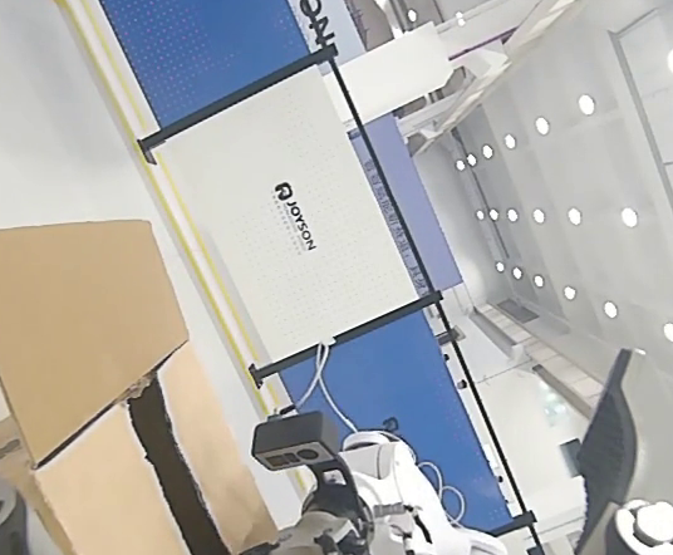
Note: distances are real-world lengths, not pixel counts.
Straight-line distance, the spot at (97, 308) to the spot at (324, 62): 2.98m.
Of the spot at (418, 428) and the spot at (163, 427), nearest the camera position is the spot at (163, 427).
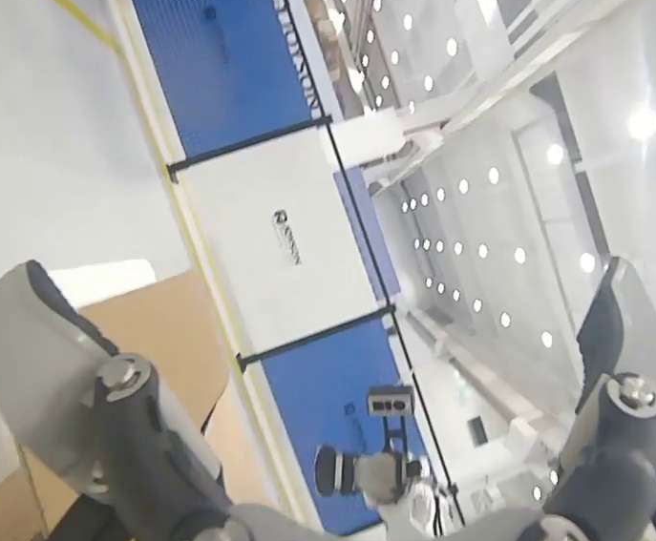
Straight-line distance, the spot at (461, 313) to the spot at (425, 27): 4.59m.
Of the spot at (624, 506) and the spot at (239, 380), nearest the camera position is the spot at (624, 506).
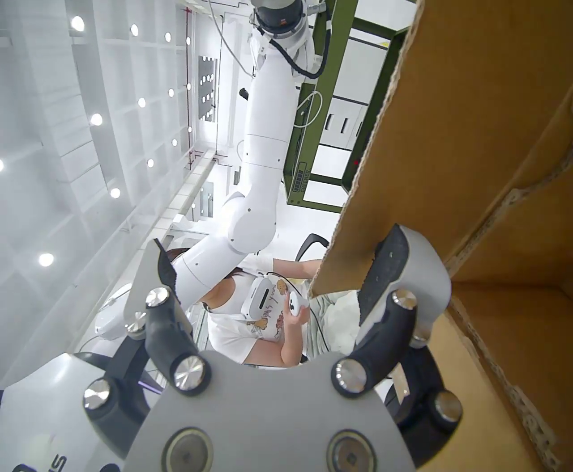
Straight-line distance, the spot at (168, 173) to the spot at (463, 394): 7.14m.
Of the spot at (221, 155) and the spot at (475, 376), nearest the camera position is the spot at (475, 376).
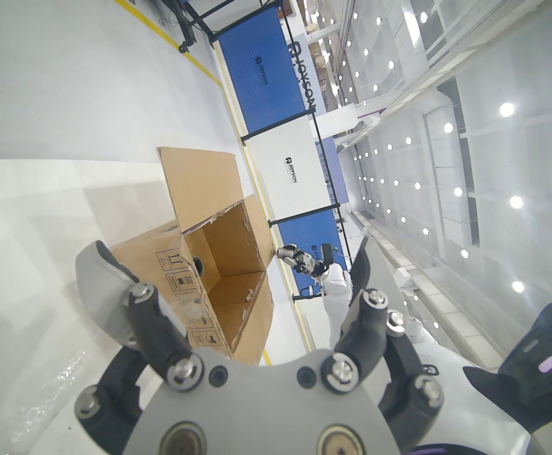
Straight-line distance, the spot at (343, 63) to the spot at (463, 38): 3.89m.
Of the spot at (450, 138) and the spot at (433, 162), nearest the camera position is the spot at (450, 138).
